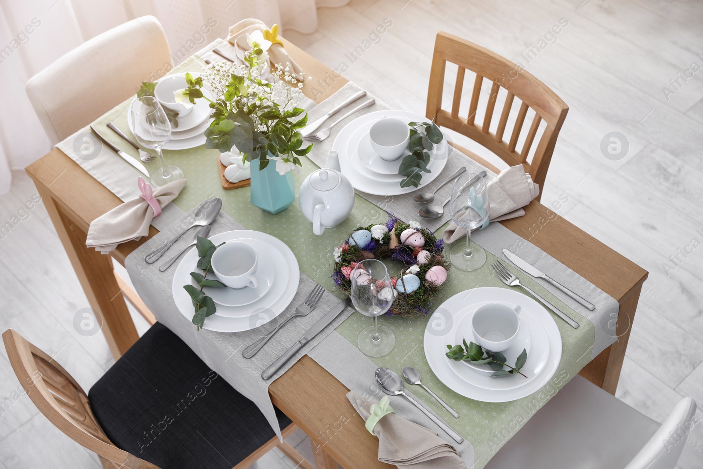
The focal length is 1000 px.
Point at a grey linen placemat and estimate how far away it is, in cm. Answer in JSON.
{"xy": [228, 342], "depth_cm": 194.8}
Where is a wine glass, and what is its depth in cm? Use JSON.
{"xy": [469, 219], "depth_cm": 197.8}
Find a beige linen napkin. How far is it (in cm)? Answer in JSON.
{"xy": [128, 219], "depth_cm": 209.1}
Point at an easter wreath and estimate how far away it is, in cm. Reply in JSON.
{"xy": [399, 250], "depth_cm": 201.2}
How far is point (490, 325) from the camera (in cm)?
191.0
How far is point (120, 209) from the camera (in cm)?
211.5
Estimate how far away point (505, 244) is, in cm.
204.2
